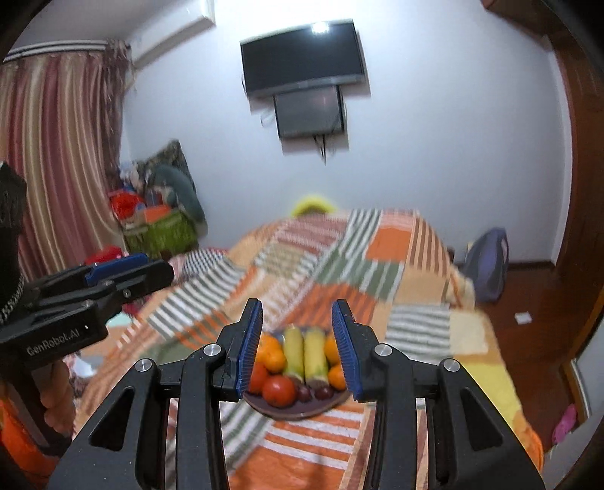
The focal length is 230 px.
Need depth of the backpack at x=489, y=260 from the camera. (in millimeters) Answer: Estimated at 1038 mm.
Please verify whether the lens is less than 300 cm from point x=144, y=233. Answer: Yep.
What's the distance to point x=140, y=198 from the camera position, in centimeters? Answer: Depth: 148.3 cm.
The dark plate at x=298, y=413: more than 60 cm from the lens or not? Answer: Nope.
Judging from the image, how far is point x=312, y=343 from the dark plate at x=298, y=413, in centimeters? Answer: They're about 12.5 cm apart.
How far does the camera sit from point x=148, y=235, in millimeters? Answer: 1387 mm, roughly.
